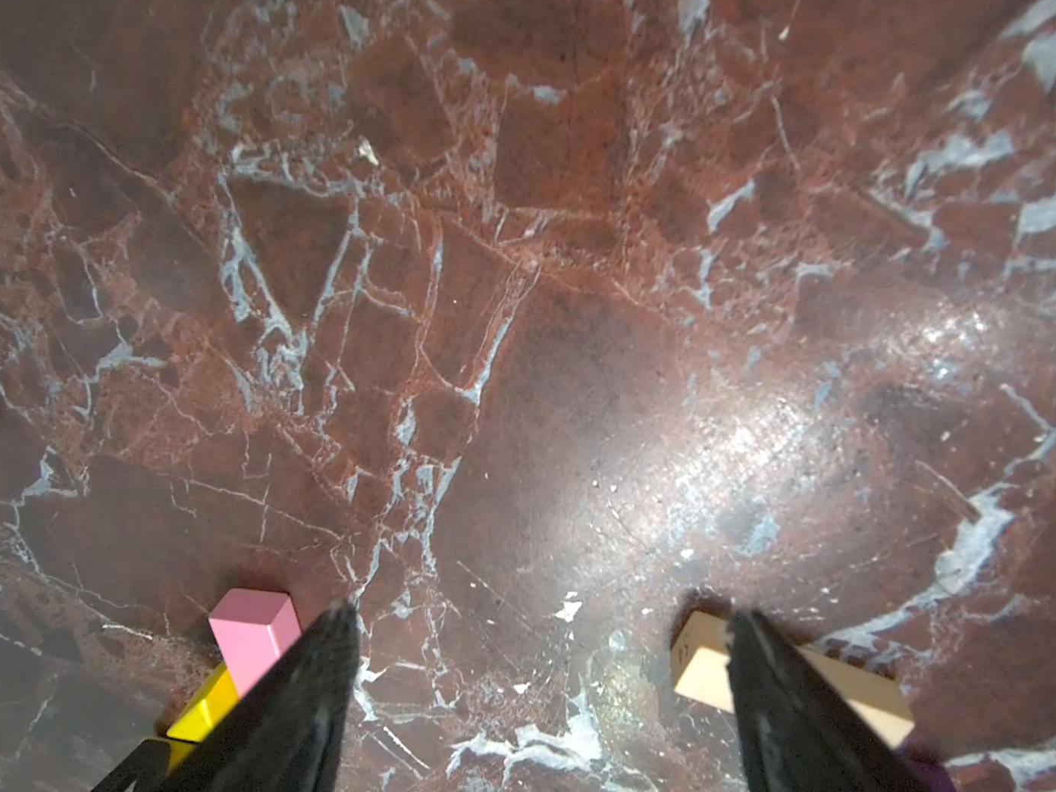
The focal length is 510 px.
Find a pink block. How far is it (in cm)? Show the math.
Pixel: (252, 619)
Edges: (223, 658), (282, 593)
Size in the image = √((282 - 223)² + (658 - 593)²) = 88 px
Physical size ≈ 3.6 cm
Depth = focal length · physical size / size in the image = 510 · 3.6 / 88 = 20.9 cm
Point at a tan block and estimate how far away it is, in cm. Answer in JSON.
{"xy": [869, 692], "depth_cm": 17.9}
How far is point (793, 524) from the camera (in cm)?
17.0
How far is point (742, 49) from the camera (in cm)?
12.4
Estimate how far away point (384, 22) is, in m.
0.14
